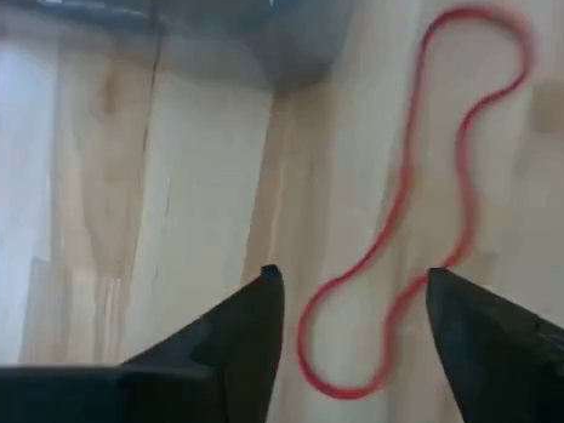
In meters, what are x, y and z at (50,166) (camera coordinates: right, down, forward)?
(-0.092, -0.018, 0.167)

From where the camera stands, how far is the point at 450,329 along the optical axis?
0.283ft

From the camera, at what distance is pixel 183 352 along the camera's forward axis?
6.3 cm

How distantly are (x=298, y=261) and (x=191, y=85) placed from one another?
0.078m

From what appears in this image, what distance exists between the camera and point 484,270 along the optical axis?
0.458 ft

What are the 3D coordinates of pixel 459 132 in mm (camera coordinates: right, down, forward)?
(65, -29, 137)

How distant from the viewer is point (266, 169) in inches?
5.95

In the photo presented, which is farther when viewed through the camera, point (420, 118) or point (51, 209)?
point (51, 209)

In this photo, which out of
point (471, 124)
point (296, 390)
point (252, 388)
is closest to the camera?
point (252, 388)

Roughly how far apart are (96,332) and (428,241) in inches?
5.50

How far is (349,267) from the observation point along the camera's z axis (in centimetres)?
14.9

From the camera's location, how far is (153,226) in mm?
161

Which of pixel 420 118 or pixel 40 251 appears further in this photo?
pixel 40 251

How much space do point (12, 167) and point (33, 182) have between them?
0.010m

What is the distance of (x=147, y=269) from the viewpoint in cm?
16.4

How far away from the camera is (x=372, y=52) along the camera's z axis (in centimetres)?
14.1

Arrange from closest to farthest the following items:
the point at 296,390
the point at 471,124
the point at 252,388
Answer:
the point at 252,388 → the point at 471,124 → the point at 296,390

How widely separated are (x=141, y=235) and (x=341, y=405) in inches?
4.13

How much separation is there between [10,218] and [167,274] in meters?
0.070

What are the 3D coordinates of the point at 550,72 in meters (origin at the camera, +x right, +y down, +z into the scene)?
(0.095, -0.050, 0.130)

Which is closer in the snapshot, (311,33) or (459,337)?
(459,337)

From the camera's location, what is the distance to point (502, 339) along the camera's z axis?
2.56 inches

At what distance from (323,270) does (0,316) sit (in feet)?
0.455
